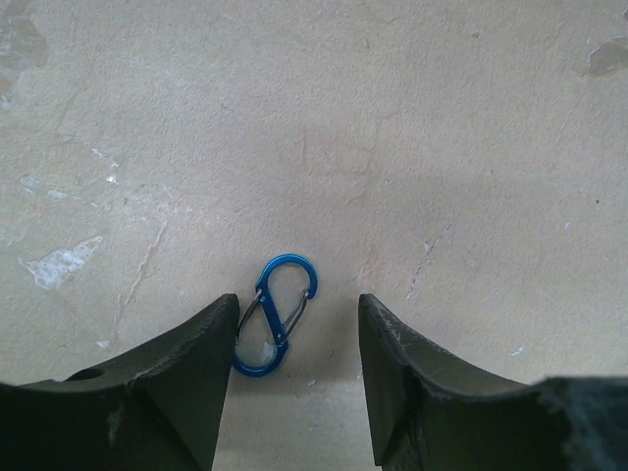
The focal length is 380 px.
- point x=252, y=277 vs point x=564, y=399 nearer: Point x=564, y=399
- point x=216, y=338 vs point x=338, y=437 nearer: Point x=216, y=338
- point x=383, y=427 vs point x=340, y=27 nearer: Point x=383, y=427
